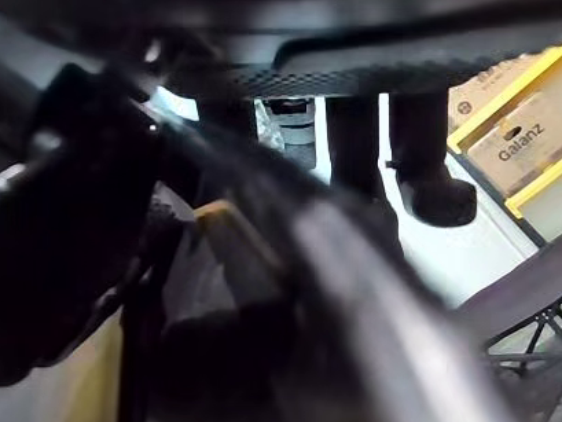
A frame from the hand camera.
Given the spot at pixel [554, 39] and the spot at pixel [175, 112], return the one closer to the camera.
(1) the spot at pixel [175, 112]
(2) the spot at pixel [554, 39]
2
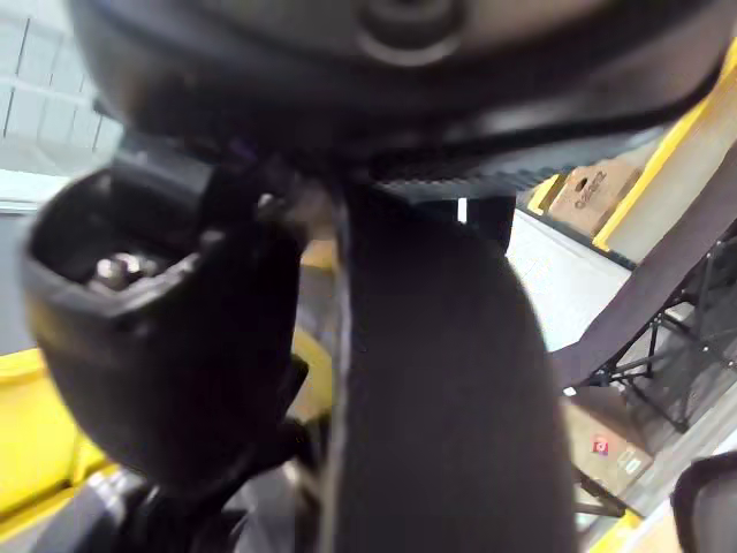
Given the spot at pixel [217, 446] and the spot at pixel [402, 45], return the one closer to the camera.
(1) the spot at pixel [217, 446]
(2) the spot at pixel [402, 45]
2
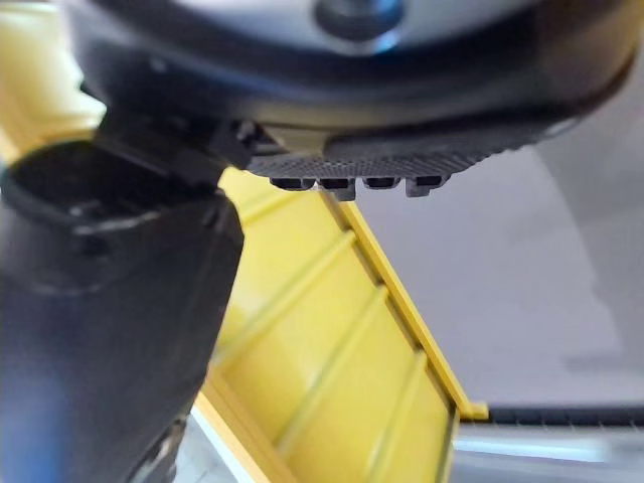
Given the spot at pixel [172, 460] and the spot at pixel [461, 94], return the one closer to the camera.
(1) the spot at pixel [172, 460]
(2) the spot at pixel [461, 94]
2
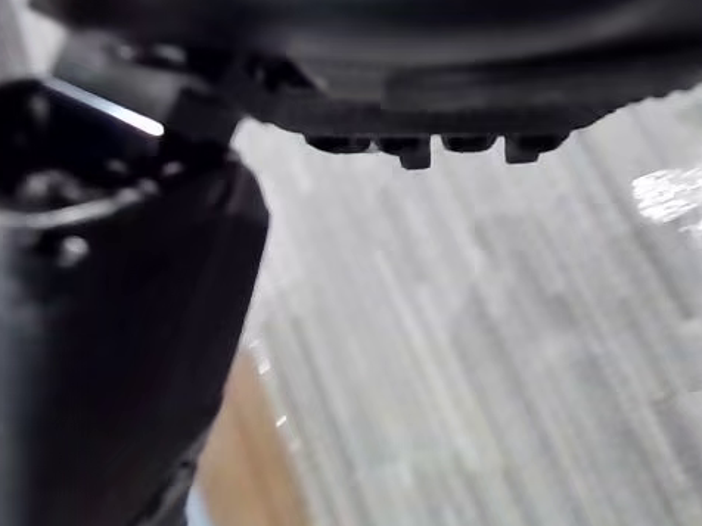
Given the spot at pixel [541, 504] and the spot at pixel [328, 450], return the one closer to the camera.
(1) the spot at pixel [328, 450]
(2) the spot at pixel [541, 504]
2
